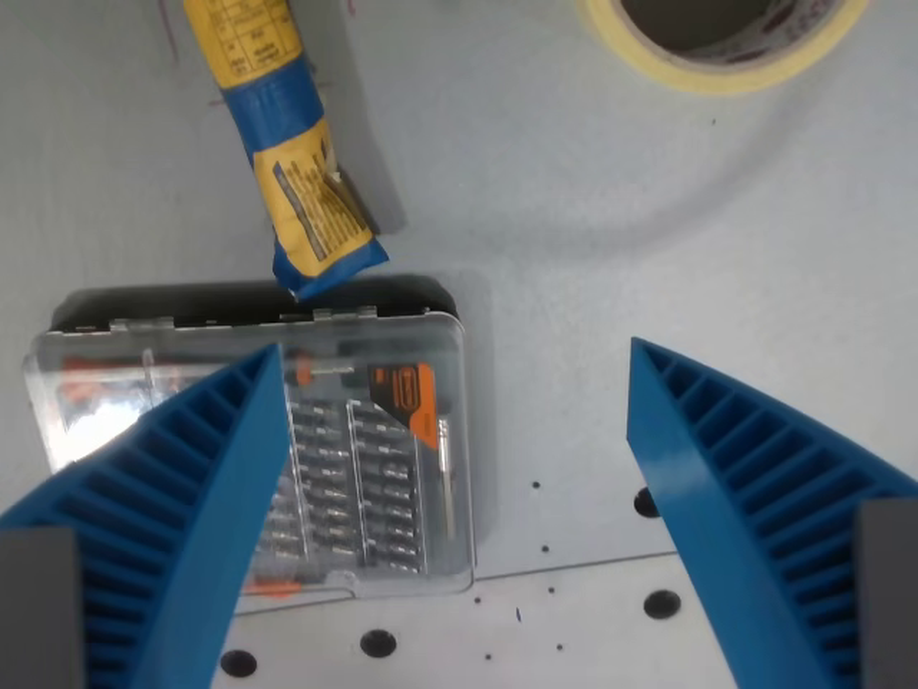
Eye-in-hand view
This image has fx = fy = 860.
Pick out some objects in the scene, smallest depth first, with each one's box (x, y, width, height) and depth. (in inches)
yellow masking tape roll: [579, 0, 290, 95], 11.0 in
blue and yellow packet: [185, 0, 202, 299], 11.0 in
silver screwdriver bit: [288, 400, 49, 18], 13.9 in
silver screwdriver bit: [353, 418, 54, 20], 13.9 in
silver screwdriver bit: [293, 422, 48, 17], 14.0 in
silver screwdriver bit: [354, 438, 55, 18], 14.1 in
silver screwdriver bit: [295, 442, 55, 19], 14.2 in
silver screwdriver bit: [360, 459, 50, 22], 14.2 in
silver screwdriver bit: [300, 465, 47, 16], 14.3 in
silver screwdriver bit: [363, 481, 49, 21], 14.4 in
clear plastic screwdriver case: [26, 309, 447, 301], 14.5 in
silver screwdriver bit: [304, 482, 46, 20], 14.5 in
silver screwdriver bit: [363, 500, 50, 22], 14.6 in
silver screwdriver bit: [308, 504, 43, 18], 14.6 in
silver screwdriver bit: [367, 521, 49, 20], 14.7 in
silver screwdriver bit: [313, 524, 43, 17], 14.8 in
silver screwdriver bit: [367, 540, 50, 18], 14.8 in

